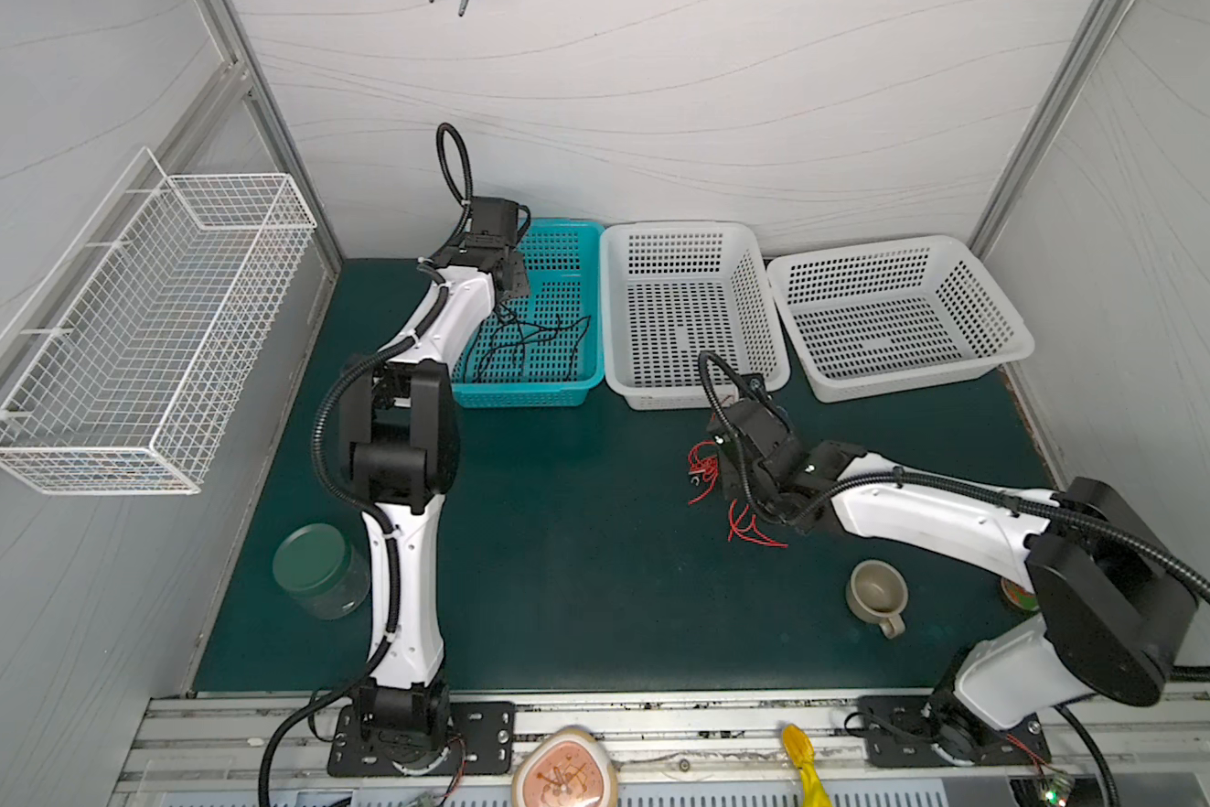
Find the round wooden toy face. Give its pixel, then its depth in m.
(567, 770), 0.708 m
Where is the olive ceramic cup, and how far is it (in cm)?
(877, 591), 85.5 cm
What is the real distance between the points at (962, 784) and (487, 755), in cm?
51.9
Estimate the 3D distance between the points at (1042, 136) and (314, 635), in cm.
126.2
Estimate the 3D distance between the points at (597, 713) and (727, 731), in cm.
15.1
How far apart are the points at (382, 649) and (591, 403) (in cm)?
46.9
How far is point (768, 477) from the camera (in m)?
0.677
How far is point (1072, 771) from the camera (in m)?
0.741
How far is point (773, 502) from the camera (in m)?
0.670
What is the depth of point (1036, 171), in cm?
109.8
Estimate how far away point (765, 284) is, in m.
1.083
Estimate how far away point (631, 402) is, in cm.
101.8
